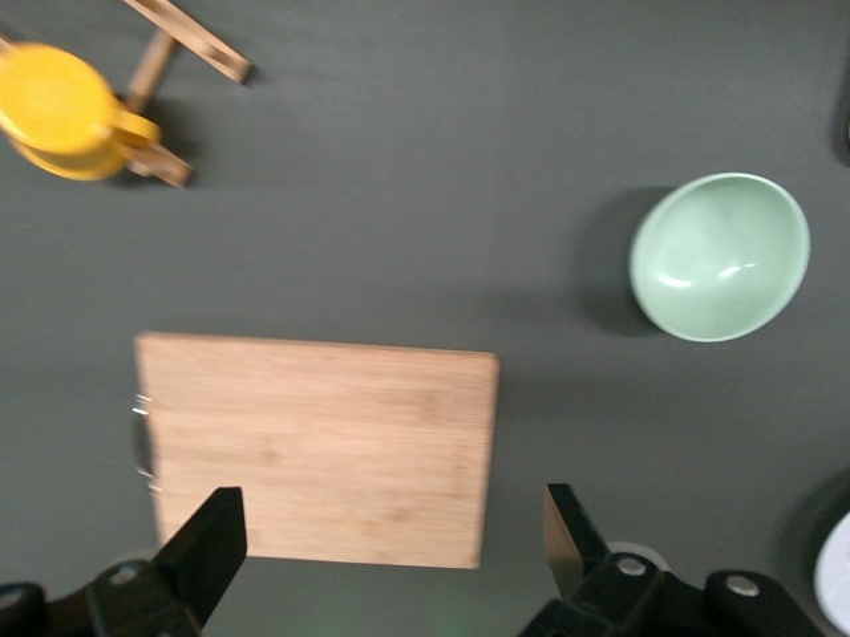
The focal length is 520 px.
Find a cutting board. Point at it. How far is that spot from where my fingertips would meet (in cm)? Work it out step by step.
Where the fingertips would meet: pixel (396, 518), depth ≈ 16.4 cm
Cutting board: pixel (355, 447), depth ≈ 50.1 cm
Forward = object depth - fingertip depth = 50.1 - 16.4 = 33.7 cm
Right of the fingertips ≈ -6.1 cm
Down from the fingertips ≈ 5.8 cm
Total distance = √(forward² + right² + down²) = √(33.7² + (-6.1)² + 5.8²) = 34.7 cm
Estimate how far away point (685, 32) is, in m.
0.407
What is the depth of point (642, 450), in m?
0.510
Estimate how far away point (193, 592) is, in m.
0.118
